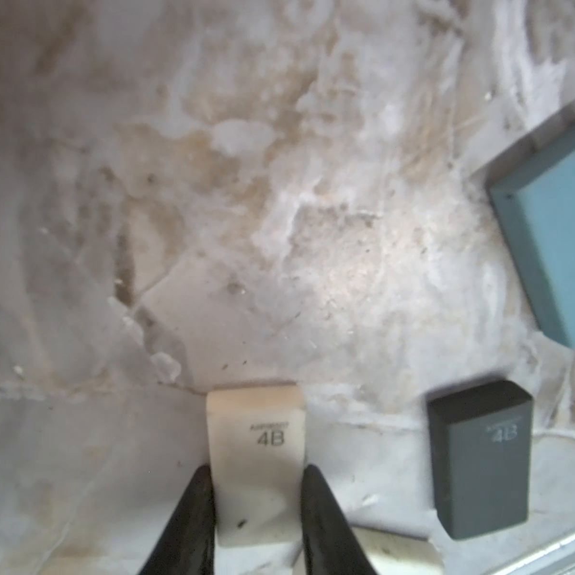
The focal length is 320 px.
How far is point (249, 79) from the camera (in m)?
0.06
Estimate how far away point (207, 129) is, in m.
0.06
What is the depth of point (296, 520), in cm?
8.7
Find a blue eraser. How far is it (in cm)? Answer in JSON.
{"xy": [570, 202], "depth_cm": 6.7}
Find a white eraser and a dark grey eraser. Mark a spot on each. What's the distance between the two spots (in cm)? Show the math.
White eraser: at (254, 416), depth ≈ 7.7 cm
Dark grey eraser: at (481, 418), depth ≈ 8.2 cm
Offset across the image ≈ 5.8 cm
Depth offset = 8.2 − 7.7 = 0.5 cm
Distance = √(offset across the image² + depth offset²) = √(5.8² + 0.5²) = 5.8 cm
